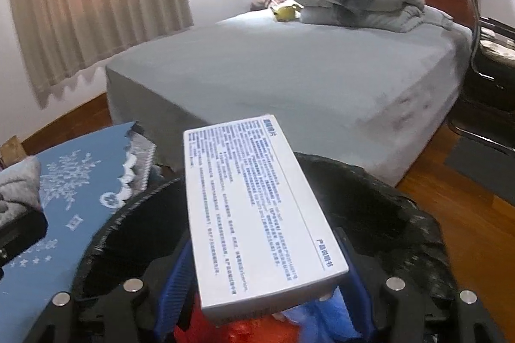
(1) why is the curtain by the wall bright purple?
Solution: it isn't purple, the curtain is a beige or greyish-tan colour.
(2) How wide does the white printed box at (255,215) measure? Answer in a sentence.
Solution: The breadth of the white printed box at (255,215) is about 5.3 centimeters.
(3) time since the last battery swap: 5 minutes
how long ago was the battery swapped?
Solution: it was swapped 5 minutes ago.
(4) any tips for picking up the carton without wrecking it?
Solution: grip it gently by its two opposite sides so the cardboard doesn't get crushed.
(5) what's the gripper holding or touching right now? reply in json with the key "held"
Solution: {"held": "white box with blue printed text"}
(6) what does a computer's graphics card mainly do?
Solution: it processes and renders the images that get shown on the screen.
